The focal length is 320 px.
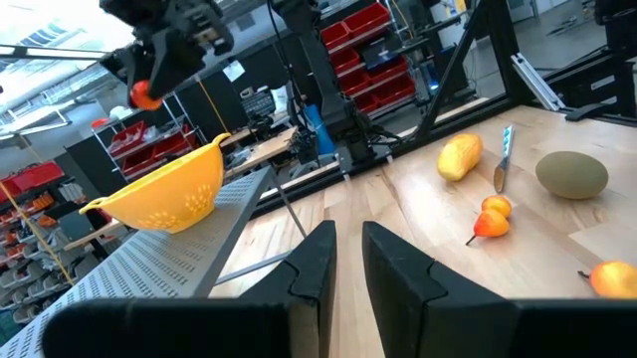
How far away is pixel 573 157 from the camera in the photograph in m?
0.36

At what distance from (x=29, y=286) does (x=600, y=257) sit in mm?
3638

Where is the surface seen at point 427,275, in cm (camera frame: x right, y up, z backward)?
(2.2, -2.0, -6.7)

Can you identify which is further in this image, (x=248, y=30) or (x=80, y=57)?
(x=248, y=30)

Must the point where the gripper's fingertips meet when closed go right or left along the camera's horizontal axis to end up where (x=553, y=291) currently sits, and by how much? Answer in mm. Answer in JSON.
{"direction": "right", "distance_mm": 191}

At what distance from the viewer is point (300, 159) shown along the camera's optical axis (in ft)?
7.46

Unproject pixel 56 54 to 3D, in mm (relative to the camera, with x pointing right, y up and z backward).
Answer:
(-2875, 1390, -3459)

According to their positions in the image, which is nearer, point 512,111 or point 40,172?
point 512,111

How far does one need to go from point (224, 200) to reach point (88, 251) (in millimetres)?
2980

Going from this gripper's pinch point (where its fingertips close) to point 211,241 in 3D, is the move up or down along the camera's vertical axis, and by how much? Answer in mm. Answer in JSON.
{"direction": "down", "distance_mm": 37}

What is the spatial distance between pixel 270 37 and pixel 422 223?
4.76m

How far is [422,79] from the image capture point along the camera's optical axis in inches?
166.65

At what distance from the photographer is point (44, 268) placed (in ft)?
8.46

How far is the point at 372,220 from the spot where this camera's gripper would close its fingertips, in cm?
43.3

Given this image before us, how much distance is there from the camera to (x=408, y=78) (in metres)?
4.47

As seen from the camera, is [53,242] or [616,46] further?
[53,242]

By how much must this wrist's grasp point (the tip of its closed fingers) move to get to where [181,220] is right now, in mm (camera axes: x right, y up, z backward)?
(-171, -25, -261)

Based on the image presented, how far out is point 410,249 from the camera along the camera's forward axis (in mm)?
81

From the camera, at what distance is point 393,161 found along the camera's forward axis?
2.419ft

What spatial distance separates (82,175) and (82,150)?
0.38 meters

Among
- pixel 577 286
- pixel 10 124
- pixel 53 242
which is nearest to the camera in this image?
pixel 577 286

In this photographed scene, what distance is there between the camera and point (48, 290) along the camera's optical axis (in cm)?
259.2

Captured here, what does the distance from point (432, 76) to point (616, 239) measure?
13.980 ft

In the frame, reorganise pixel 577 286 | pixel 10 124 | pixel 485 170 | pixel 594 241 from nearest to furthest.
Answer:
pixel 577 286 → pixel 594 241 → pixel 485 170 → pixel 10 124

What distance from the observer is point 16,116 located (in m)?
4.29

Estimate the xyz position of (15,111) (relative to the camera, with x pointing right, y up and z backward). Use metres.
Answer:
(-4.091, 0.941, -4.270)

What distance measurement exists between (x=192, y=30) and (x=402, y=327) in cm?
39.8
